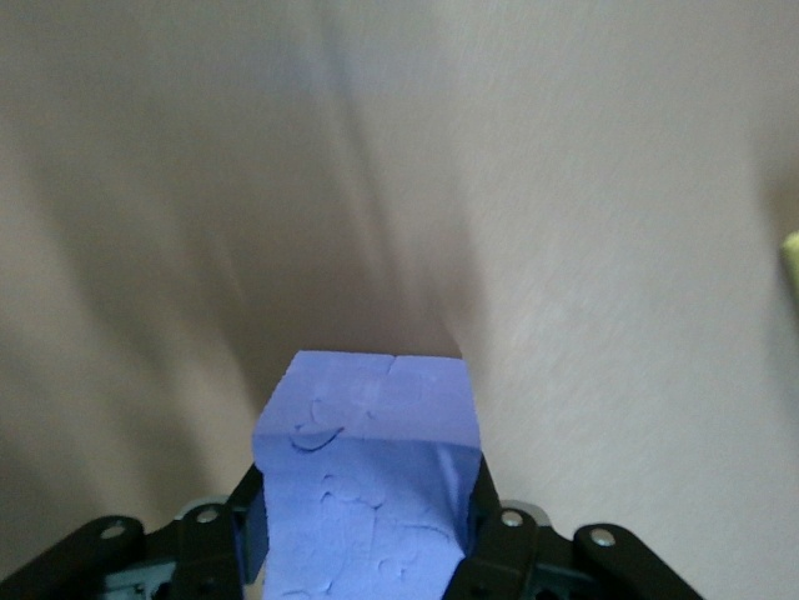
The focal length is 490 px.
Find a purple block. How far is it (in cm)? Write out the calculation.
Position in the image: (367, 438)
Edge pixels: (264, 475), (476, 475)
Size in the image = 476 - 264 = 212 px
True size: about 5.6 cm
Distance from the camera = focal length * true size / size in the image = 490 * 5.6 / 212 = 12.9 cm
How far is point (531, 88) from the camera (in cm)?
15.3
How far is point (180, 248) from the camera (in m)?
0.173
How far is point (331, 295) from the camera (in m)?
0.175
